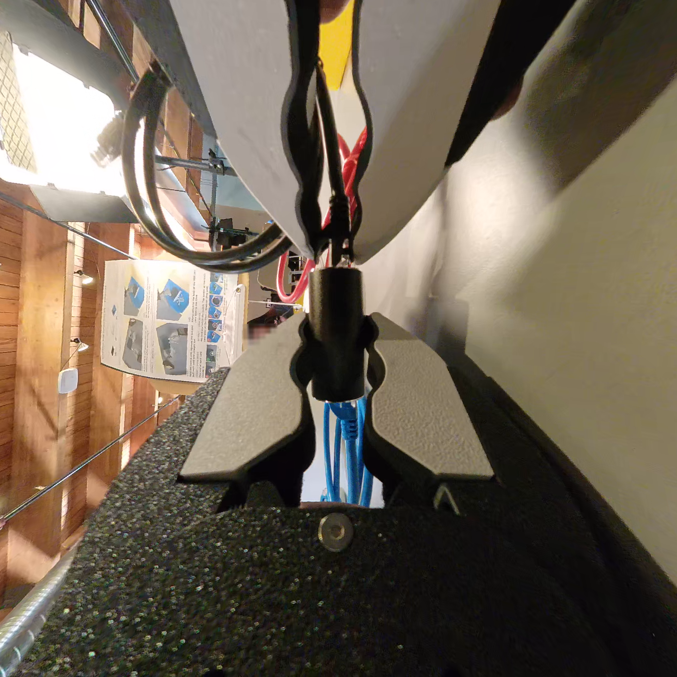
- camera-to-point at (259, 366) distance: 9.3 cm
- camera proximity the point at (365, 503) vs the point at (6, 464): the point at (365, 503)
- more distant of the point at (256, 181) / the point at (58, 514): the point at (58, 514)
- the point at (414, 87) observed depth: 6.5 cm
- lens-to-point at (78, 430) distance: 383.9 cm
